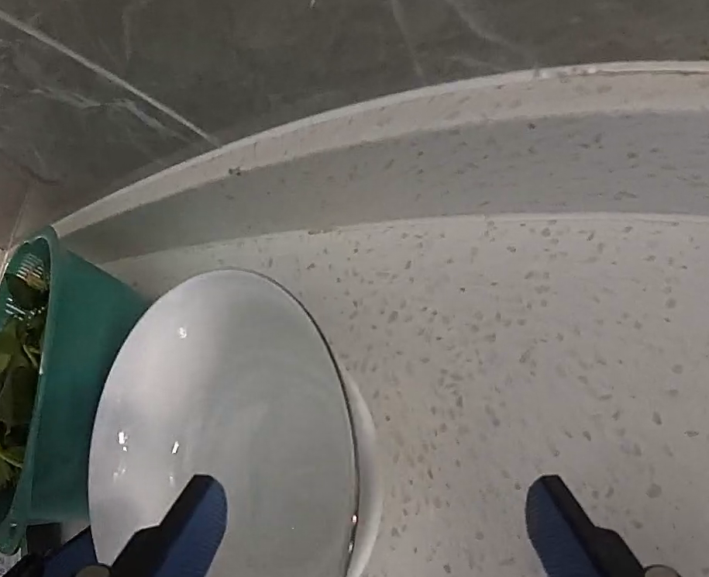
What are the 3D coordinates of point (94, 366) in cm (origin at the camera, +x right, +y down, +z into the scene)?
(-13.4, 3.6, 21.5)

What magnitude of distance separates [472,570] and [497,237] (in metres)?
0.114

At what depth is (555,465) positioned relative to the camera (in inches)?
4.97

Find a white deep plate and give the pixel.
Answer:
[216, 438]

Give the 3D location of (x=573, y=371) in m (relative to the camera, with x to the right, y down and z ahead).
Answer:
(0.067, 0.024, 0.134)

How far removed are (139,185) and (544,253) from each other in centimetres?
19.5

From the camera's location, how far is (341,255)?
205 mm

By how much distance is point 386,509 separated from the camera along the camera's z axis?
0.151 metres

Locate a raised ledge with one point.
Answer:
[526, 152]

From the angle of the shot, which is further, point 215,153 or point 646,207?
point 215,153

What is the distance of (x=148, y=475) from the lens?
7.34 inches

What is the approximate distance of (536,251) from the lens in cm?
15.5

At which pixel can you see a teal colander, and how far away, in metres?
(62,361), 0.197 metres

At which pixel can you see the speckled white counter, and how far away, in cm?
(682, 401), 11.1 cm

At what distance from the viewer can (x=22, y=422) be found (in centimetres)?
21.7

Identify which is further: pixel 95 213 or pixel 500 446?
pixel 95 213

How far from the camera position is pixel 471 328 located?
0.524 ft

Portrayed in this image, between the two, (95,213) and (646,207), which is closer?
(646,207)

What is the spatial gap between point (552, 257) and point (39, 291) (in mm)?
309

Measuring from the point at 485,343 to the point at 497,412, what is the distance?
0.024 m

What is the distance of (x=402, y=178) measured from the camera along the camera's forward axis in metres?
0.164
